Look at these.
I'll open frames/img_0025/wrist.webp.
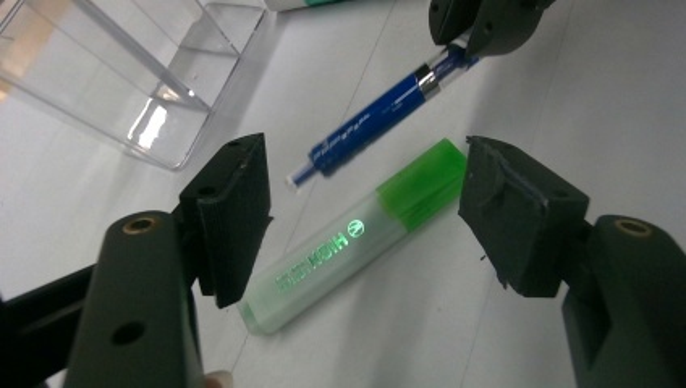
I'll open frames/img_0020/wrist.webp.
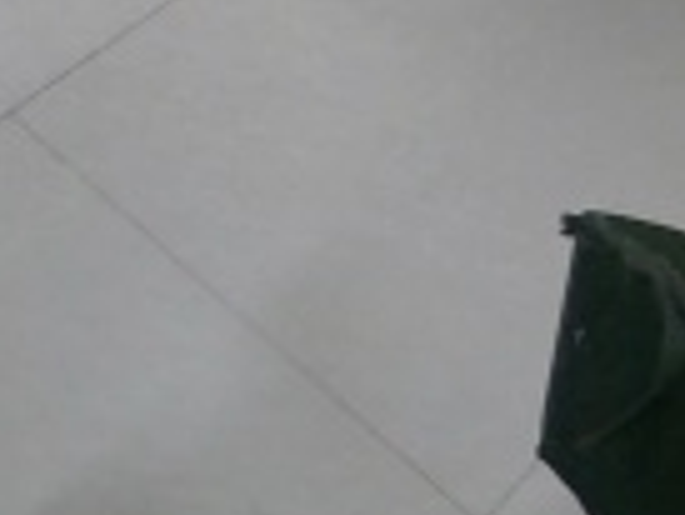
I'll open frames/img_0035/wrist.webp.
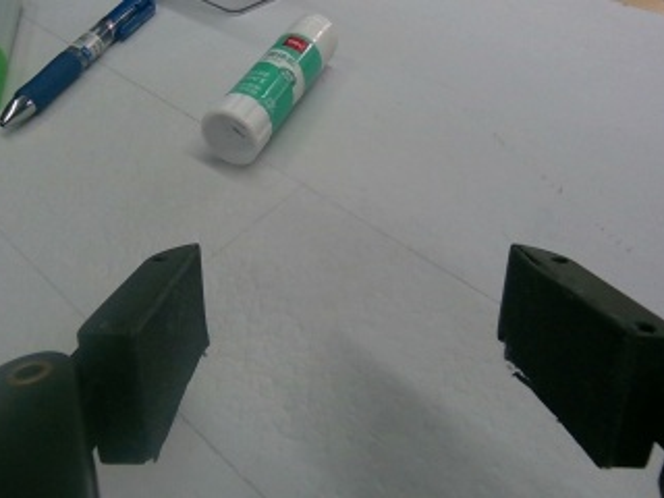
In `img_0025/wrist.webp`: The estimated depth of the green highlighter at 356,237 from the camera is 5.9 in.
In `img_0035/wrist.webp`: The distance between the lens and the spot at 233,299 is 5.8 in.
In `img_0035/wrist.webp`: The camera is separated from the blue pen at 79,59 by 8.5 in.
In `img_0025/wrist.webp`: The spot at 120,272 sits 2.4 in from the camera.
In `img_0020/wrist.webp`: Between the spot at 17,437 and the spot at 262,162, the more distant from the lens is the spot at 262,162.
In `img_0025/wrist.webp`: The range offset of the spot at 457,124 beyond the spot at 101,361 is 4.9 in.
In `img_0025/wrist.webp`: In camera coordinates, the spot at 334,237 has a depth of 6.0 in.
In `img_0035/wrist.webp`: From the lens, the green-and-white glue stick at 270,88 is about 7.2 in away.
